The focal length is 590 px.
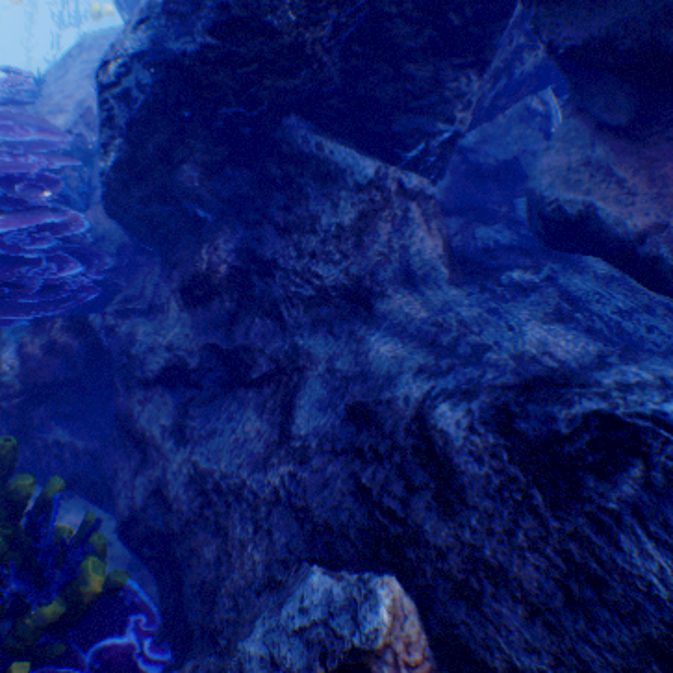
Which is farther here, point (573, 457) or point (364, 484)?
point (364, 484)

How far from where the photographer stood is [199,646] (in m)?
3.61

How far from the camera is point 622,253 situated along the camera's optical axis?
3.59 meters

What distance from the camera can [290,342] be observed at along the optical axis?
4118 millimetres

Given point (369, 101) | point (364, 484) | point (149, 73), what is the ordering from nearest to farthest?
point (364, 484) → point (149, 73) → point (369, 101)

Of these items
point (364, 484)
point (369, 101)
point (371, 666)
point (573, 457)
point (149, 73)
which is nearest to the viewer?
point (371, 666)

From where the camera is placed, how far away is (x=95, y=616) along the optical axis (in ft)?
12.1

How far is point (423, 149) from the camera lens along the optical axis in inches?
174

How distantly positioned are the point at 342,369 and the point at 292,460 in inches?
25.2

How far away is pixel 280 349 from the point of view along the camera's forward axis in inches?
162

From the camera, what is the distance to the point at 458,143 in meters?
5.63

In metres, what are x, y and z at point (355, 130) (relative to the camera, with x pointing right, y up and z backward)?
(0.12, 1.51, -4.24)

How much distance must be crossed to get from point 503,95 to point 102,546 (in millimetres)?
4822

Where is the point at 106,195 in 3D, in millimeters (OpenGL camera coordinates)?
(-1785, 1095, -4363)

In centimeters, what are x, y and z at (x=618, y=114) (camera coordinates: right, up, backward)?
(171, 138, -370)

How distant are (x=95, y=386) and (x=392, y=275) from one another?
3.17m

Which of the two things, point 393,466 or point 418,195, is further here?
point 418,195

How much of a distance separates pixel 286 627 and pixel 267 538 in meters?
0.95

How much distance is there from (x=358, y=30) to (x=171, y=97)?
1328 mm

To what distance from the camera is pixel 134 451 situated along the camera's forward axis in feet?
15.1

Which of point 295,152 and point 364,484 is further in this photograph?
point 295,152

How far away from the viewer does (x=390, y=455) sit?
323cm

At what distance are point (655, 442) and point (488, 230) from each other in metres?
2.83
